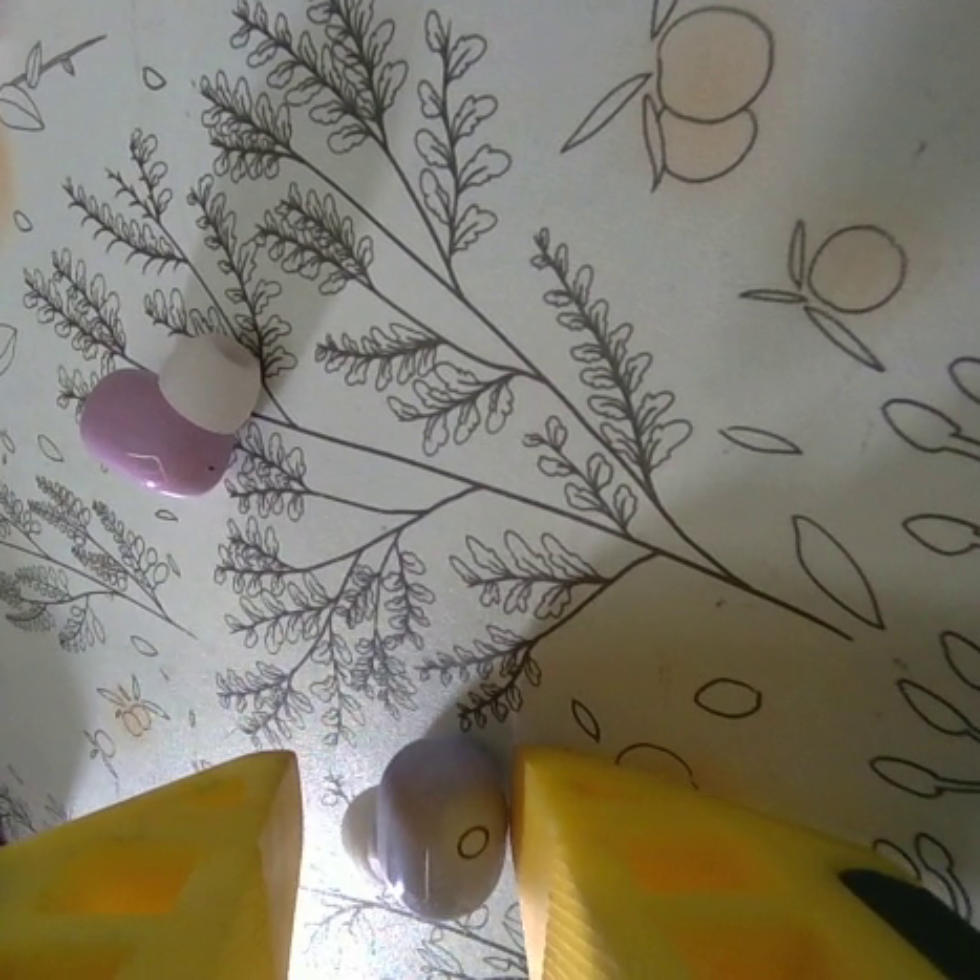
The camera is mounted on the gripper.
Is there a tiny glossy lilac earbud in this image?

yes

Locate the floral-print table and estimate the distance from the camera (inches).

[622, 391], 3.1 inches

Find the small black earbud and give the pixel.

not in frame

